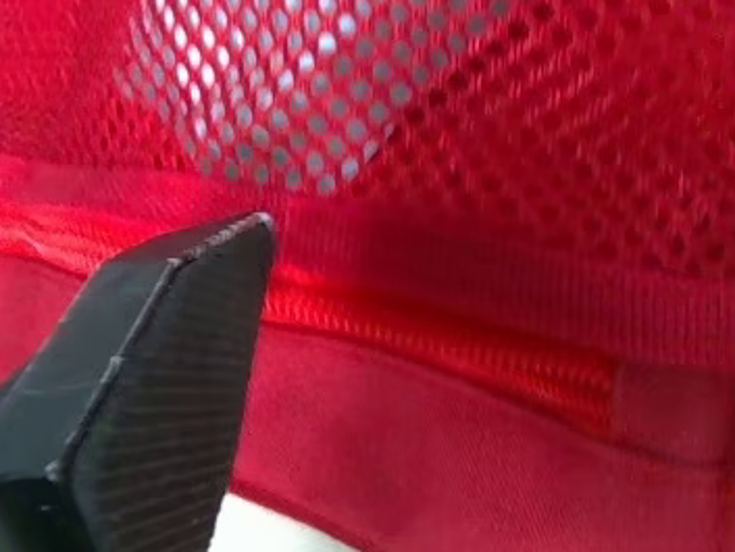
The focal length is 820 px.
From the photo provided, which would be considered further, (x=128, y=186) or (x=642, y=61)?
(x=128, y=186)

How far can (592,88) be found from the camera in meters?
0.10

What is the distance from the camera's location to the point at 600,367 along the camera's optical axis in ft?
0.32

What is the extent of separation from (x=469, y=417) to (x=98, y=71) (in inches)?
3.48

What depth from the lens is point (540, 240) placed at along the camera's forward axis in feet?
0.33

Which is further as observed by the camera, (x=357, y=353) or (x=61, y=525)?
(x=357, y=353)

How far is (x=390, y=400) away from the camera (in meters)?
0.12

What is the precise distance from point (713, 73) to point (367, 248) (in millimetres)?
51

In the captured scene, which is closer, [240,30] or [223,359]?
[223,359]

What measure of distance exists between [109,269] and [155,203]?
0.181ft

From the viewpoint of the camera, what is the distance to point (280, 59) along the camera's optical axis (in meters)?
0.12

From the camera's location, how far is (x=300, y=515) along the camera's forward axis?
130 mm

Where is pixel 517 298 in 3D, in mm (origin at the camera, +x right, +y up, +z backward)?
(19, -3, -103)

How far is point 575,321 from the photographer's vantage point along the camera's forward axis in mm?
98

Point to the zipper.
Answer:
[417,332]

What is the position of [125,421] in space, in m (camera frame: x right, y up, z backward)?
(-0.019, -0.011, -0.067)

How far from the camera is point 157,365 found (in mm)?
72

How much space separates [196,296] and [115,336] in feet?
0.04
